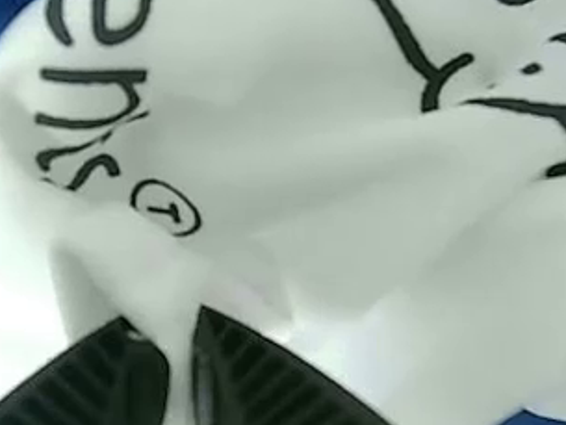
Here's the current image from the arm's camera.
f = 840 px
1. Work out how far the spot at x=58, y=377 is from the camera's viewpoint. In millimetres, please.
109 mm
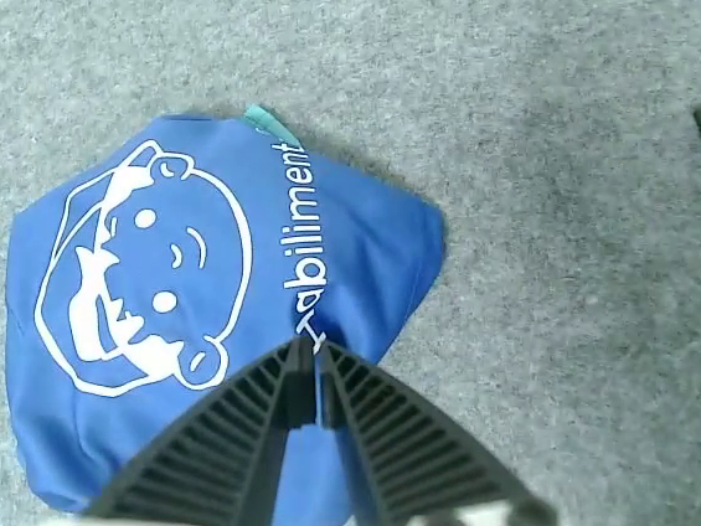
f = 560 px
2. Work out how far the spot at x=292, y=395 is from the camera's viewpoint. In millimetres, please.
120 mm
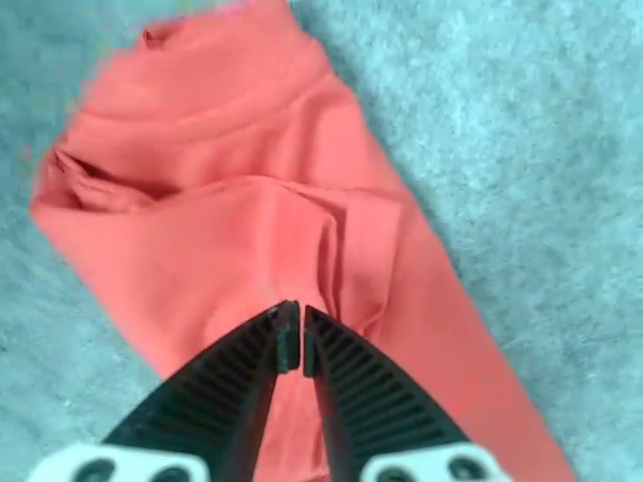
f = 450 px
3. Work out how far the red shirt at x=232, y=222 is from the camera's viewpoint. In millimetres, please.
152 mm
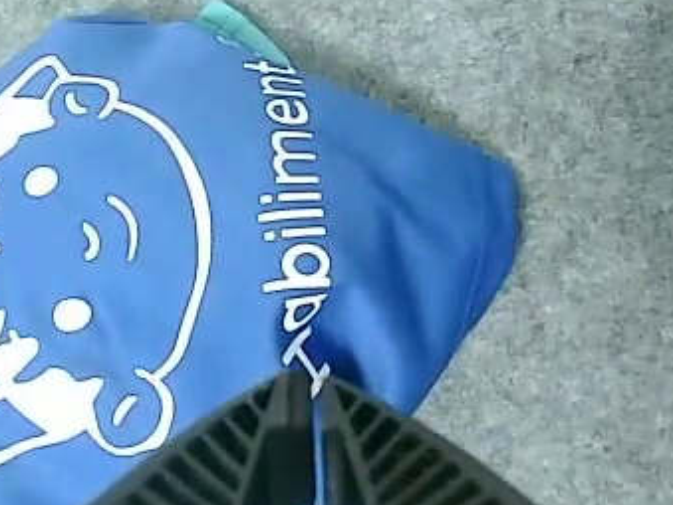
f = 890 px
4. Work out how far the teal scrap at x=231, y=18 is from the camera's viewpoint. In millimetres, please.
339 mm
